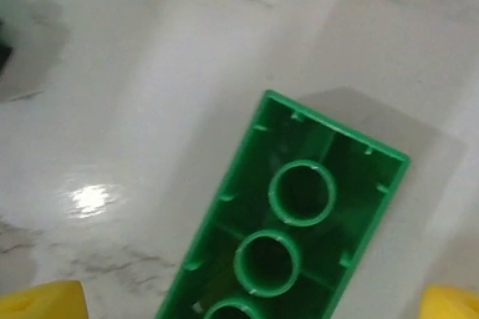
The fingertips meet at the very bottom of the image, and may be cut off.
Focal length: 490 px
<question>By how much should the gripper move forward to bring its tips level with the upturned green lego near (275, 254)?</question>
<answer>0.8 in</answer>
